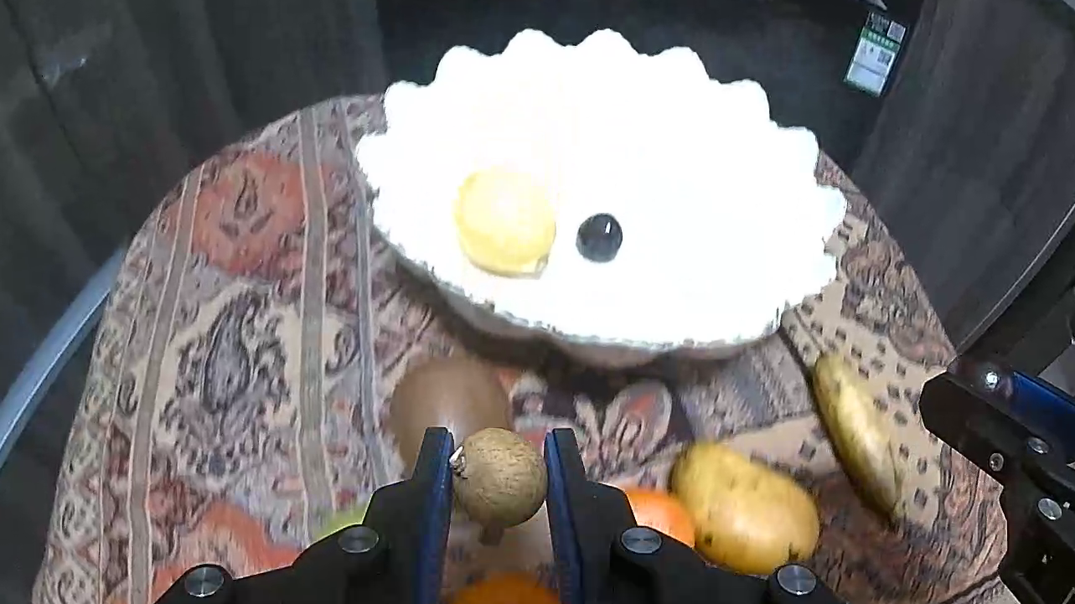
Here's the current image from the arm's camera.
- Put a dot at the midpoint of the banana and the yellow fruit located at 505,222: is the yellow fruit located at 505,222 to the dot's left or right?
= left
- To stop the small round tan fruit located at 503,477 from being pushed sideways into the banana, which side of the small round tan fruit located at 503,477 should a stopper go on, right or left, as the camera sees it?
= right
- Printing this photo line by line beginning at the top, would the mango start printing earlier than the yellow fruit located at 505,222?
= no
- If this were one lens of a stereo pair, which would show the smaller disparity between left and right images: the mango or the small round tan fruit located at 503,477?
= the mango
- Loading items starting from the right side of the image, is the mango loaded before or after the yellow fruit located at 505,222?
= before
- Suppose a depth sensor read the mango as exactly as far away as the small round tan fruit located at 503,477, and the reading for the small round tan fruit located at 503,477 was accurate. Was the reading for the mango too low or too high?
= too low
